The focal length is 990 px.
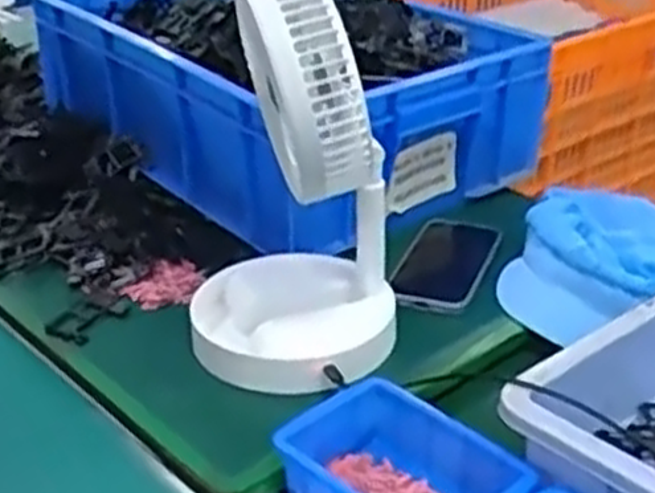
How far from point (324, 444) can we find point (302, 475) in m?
0.03

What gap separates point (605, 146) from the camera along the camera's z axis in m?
1.43

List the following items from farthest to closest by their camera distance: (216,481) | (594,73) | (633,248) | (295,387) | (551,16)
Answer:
(551,16)
(594,73)
(633,248)
(295,387)
(216,481)

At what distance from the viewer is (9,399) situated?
0.90m

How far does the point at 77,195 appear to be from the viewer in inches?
36.82

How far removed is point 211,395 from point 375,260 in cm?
16.6

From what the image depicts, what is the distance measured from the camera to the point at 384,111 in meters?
0.84

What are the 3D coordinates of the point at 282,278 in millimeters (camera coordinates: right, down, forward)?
(-37, 27, 824)

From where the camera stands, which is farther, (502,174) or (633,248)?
(502,174)

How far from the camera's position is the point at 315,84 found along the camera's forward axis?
24.25 inches

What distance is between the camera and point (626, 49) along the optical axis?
1.36 meters

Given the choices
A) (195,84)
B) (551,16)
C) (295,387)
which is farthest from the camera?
(551,16)

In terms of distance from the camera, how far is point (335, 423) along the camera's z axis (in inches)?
26.18

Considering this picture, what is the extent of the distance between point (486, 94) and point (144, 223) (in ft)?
1.10

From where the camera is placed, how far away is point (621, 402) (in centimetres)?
68.7

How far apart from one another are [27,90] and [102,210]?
0.37 m

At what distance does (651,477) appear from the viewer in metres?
0.53

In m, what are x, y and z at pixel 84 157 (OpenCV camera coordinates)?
(-0.242, -0.089, 0.992)

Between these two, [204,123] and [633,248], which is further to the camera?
[204,123]

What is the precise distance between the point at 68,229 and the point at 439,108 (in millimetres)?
354

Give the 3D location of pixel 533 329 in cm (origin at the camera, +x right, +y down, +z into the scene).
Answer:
(16.6, 6.7, 79.2)

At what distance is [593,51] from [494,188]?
1.479 feet
